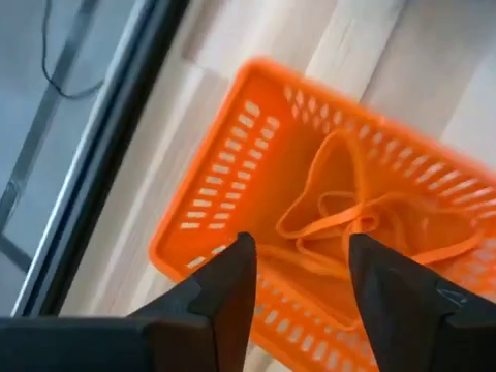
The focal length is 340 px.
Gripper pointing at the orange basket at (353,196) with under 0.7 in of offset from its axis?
No.
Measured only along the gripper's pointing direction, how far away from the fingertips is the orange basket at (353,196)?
8.0 cm.
